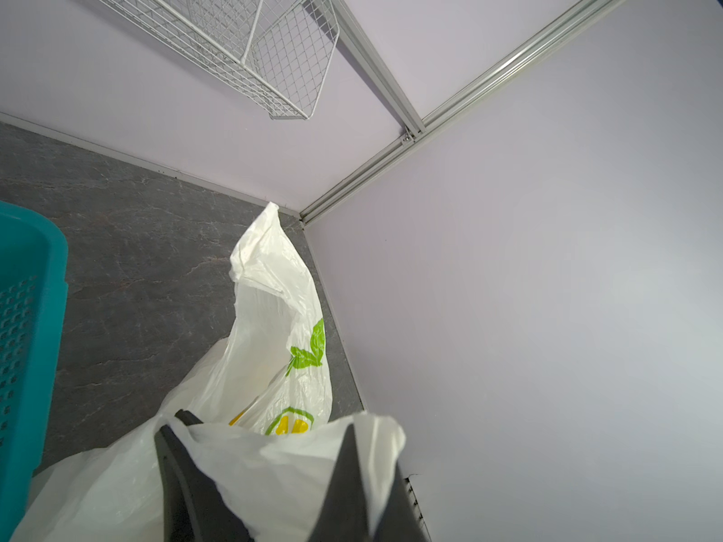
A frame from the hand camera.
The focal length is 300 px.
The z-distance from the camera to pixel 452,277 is 0.746 metres.
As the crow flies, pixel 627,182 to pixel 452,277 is 0.380 metres.
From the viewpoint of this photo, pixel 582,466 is 0.621 metres away.
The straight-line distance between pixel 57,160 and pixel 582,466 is 1.017 metres.
